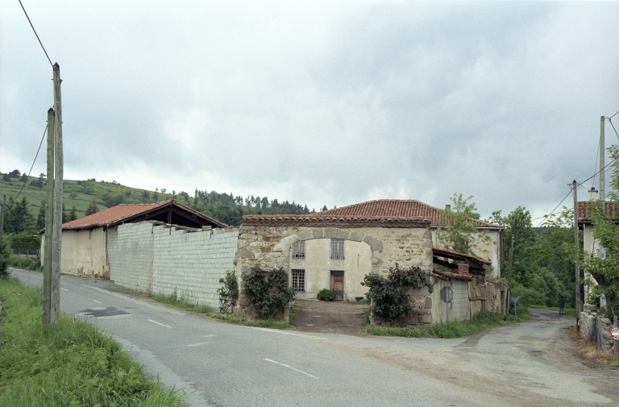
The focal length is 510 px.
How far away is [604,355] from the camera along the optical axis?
45.9 feet

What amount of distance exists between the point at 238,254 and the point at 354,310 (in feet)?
35.5

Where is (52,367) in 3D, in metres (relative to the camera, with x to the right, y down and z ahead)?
(-4.13, 2.63, 8.27)

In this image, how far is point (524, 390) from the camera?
9008mm

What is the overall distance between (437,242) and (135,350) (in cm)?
3197

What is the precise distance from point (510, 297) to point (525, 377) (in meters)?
30.3

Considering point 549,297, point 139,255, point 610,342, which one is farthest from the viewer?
point 549,297

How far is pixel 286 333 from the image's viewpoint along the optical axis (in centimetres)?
1523

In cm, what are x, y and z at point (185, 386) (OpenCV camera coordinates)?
(-189, 279, 784)

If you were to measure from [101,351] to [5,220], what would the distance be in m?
68.6

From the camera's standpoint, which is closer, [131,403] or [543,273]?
[131,403]

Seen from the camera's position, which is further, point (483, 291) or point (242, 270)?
point (483, 291)

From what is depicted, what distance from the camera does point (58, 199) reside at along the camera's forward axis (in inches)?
415

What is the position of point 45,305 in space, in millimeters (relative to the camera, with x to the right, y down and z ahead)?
(-5279, 2047, 10281)

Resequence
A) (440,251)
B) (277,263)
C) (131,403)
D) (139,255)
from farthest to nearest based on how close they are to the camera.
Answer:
(139,255), (440,251), (277,263), (131,403)

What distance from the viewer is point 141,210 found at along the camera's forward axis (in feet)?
104

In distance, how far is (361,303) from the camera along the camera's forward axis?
3634 centimetres

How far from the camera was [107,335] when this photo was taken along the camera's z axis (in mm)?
10234

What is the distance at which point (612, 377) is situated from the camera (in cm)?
1109

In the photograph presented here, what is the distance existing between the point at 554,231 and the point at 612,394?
31.6 meters

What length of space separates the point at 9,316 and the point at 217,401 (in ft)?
29.6

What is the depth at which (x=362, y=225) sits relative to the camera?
57.6ft

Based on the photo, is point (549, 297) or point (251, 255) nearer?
point (251, 255)
